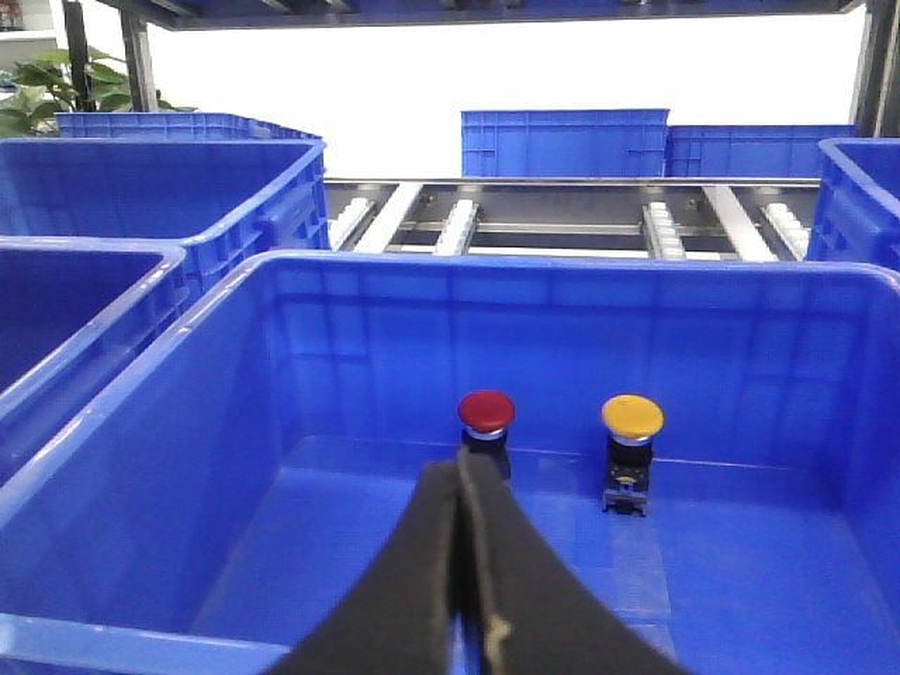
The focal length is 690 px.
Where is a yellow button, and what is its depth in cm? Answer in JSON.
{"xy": [632, 418], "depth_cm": 40.7}
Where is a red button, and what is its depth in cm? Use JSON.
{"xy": [487, 411], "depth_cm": 41.9}
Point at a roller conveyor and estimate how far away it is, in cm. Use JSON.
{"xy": [563, 218], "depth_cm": 91.3}
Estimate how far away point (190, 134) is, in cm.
111.1
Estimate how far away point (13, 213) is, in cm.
77.1
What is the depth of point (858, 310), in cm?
40.0
